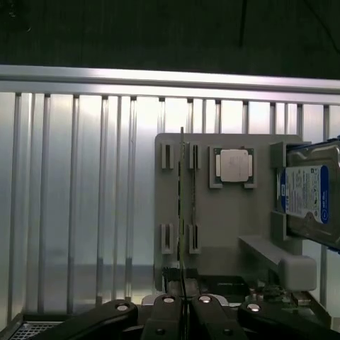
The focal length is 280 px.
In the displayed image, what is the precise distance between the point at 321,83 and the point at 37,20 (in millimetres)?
1271

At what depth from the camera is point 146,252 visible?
0.382m

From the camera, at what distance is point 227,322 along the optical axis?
0.088m

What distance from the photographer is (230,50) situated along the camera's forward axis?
128.3 cm

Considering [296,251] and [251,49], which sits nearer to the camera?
[296,251]

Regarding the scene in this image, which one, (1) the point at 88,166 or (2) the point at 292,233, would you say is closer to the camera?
(2) the point at 292,233

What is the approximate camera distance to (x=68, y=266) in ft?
1.239

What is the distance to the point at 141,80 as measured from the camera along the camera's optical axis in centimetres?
39.2

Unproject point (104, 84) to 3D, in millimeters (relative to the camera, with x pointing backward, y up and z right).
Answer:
(-392, 120, -93)

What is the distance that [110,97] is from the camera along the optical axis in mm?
390

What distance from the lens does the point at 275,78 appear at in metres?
0.404

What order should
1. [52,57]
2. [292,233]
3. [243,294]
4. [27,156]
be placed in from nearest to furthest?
1. [243,294]
2. [292,233]
3. [27,156]
4. [52,57]

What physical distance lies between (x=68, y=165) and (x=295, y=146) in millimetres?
301

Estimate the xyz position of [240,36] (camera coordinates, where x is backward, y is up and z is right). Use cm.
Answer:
(-127.2, 61.1, 32.1)

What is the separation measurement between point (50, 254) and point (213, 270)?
22.5cm

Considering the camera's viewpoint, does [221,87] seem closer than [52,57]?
Yes

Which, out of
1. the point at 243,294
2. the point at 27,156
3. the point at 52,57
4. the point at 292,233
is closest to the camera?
the point at 243,294

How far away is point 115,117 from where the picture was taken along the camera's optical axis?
389mm

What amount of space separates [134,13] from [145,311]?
1391 mm

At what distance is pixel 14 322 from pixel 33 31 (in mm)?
1257

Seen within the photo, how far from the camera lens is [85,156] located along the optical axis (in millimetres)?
384

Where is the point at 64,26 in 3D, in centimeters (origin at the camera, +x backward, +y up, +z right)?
(-123.2, 63.8, -47.1)

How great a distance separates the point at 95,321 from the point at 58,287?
0.333 m
